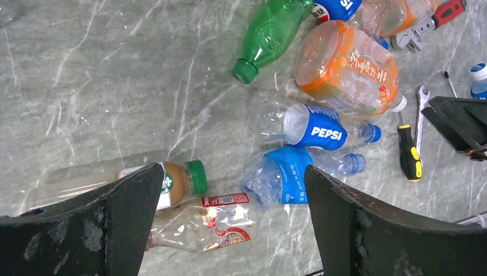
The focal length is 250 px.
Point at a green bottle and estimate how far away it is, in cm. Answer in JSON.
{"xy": [274, 26], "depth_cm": 31.2}
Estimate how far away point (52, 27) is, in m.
0.271
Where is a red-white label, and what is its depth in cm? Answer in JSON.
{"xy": [235, 198], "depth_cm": 29.7}
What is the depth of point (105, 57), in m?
0.290
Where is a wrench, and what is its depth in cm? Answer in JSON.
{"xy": [421, 96], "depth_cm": 47.8}
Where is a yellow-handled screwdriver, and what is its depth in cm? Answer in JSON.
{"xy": [411, 166], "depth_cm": 43.8}
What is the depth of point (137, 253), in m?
0.114
